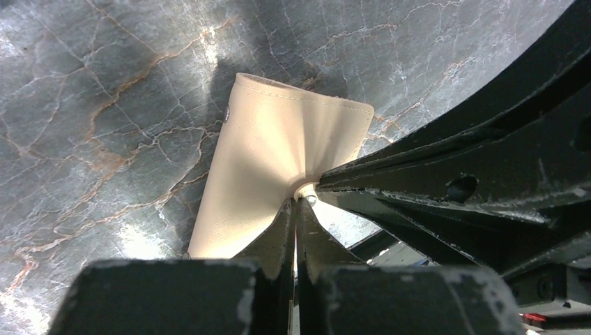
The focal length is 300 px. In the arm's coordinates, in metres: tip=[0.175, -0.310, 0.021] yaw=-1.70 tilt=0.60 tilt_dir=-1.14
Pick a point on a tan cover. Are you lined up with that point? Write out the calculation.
Tan cover: pixel (294, 129)
Spot straight below the gripper: (279, 187)
Gap right in the image ~ 0.001 m
Gap up in the image ~ 0.040 m
Image right, in the arm's axes = (cos(yaw), sin(yaw)) = (cos(-1.70), sin(-1.70)) = (-0.129, -0.992)
Image up, in the arm's axes = (-sin(yaw), cos(yaw)) = (0.992, -0.129)
Move = gap right * image right + gap up * image up = 0.001 * (-0.129, -0.992) + 0.040 * (0.992, -0.129) = (0.040, -0.006) m
Goal = tip + move = (0.175, -0.310) + (0.040, -0.006) = (0.215, -0.316) m
Distance to move = sqrt(0.040**2 + (-0.006)**2) = 0.040 m
Lined up (within 0.02 m)? 0.040 >= 0.02, so no
